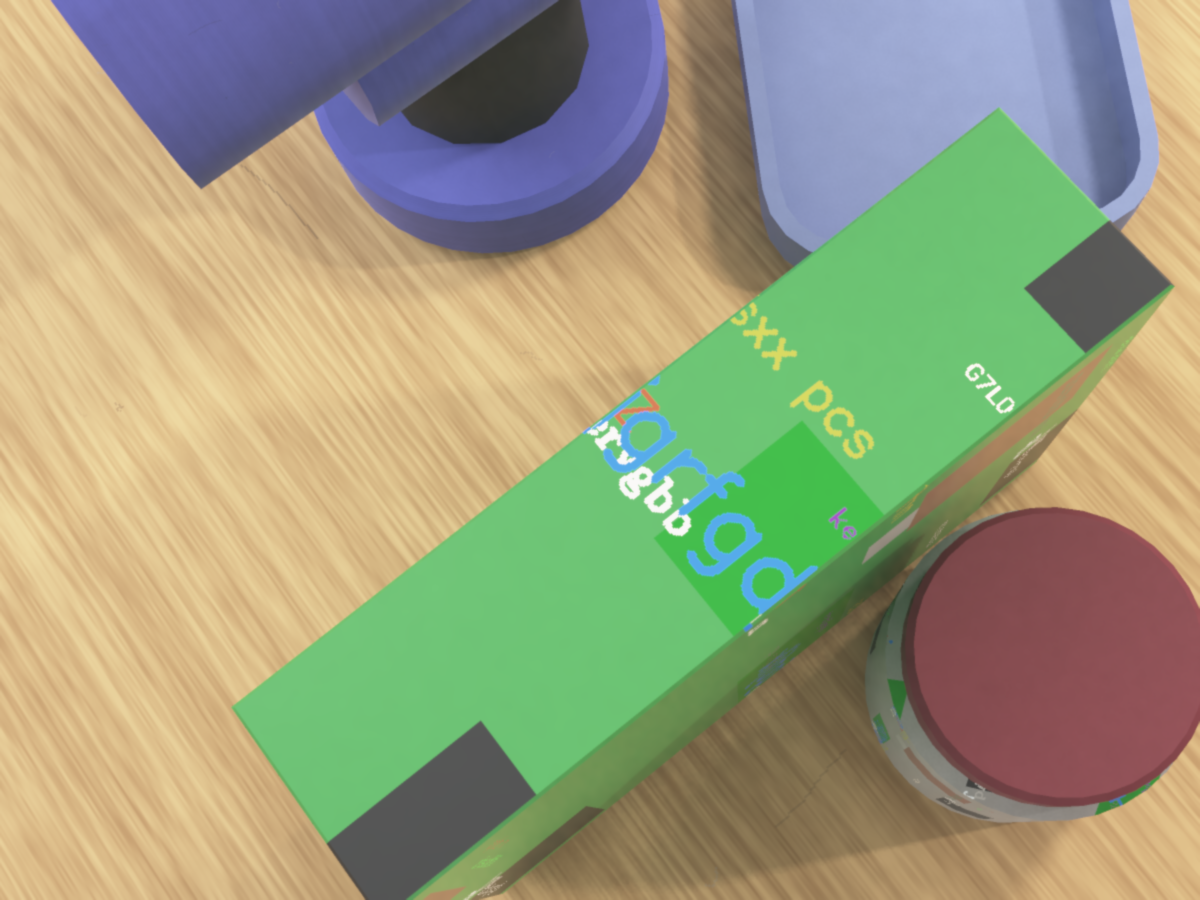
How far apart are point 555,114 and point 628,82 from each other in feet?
0.085

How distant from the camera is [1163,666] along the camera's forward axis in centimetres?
37.0

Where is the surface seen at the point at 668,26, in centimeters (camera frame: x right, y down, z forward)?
(2.4, -14.9, 53.0)

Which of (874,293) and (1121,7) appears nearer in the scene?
(874,293)

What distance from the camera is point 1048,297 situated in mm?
326

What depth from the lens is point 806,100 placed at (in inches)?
20.28

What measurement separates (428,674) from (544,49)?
0.215 metres

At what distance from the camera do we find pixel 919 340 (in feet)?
1.070

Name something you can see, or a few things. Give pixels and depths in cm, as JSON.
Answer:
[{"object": "jar", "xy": [1037, 668], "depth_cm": 37.2}]

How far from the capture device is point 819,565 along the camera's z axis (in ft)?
1.037

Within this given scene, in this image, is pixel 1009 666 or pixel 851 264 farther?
pixel 1009 666

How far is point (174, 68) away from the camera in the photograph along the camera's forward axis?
316 mm

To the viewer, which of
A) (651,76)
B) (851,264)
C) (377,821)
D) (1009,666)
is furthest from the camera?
(651,76)

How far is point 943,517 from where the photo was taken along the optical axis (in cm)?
41.4

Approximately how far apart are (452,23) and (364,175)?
110mm

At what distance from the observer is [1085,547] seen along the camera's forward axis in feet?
1.242

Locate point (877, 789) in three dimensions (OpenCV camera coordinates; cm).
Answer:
(8.5, 10.4, 46.0)

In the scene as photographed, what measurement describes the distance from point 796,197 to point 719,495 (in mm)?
212
